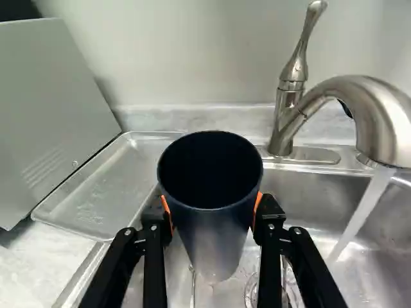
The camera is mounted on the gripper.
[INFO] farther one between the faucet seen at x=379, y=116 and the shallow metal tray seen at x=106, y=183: the shallow metal tray
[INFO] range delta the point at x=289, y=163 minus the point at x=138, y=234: 233 millimeters
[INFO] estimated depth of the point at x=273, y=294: 80 millimeters
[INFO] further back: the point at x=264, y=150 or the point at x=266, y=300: the point at x=264, y=150
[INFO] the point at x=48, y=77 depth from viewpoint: 306 millimeters
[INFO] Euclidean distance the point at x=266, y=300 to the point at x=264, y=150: 344 millimeters
